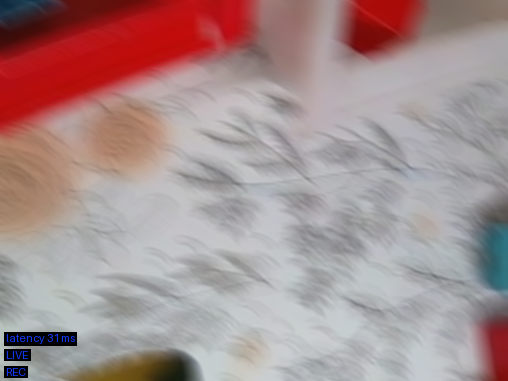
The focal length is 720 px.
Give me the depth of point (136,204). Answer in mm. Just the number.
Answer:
285
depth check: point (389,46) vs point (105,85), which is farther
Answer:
point (389,46)
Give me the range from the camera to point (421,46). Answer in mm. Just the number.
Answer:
268
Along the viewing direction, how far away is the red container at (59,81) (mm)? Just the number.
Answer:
240
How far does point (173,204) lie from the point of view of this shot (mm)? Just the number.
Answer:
289
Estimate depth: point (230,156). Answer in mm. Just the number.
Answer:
298
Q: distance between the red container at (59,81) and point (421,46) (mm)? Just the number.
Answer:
130
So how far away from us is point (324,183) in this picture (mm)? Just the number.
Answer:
312
